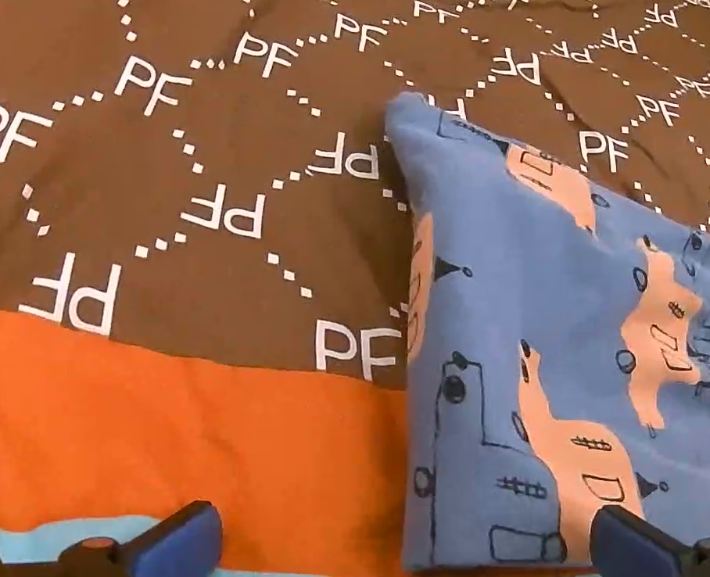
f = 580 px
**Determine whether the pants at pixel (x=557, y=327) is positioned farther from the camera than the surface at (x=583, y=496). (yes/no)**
yes

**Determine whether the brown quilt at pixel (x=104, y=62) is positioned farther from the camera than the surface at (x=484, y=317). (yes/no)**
yes

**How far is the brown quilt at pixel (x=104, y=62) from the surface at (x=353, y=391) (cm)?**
16.9

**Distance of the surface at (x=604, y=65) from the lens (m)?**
0.349

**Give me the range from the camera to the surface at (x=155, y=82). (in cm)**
23.1

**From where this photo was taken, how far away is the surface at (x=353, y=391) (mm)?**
189

